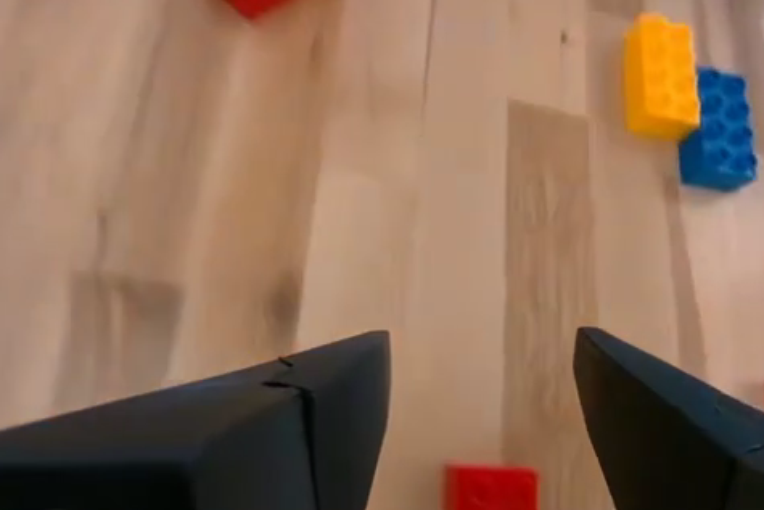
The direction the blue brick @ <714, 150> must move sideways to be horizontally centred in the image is left.
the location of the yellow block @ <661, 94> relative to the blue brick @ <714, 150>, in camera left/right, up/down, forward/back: 3 cm to the left, 3 cm up and 0 cm forward
